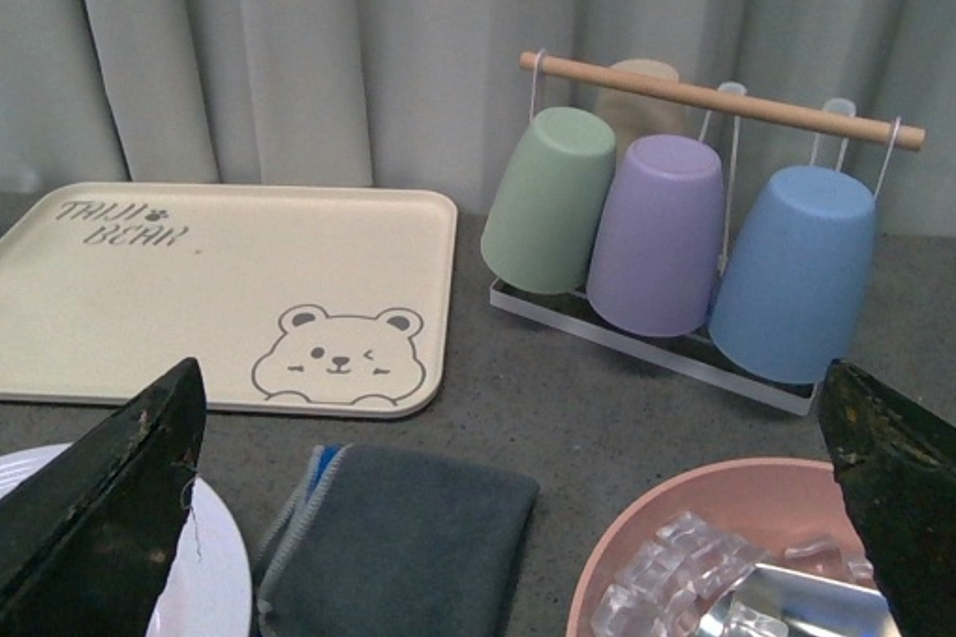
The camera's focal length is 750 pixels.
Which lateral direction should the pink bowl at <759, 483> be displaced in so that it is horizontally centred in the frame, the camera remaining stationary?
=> left
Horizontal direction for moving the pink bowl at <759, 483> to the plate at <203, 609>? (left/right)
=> left
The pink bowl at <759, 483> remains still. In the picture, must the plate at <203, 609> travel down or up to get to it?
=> up
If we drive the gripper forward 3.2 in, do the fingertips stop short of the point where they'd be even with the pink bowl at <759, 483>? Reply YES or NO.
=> YES.
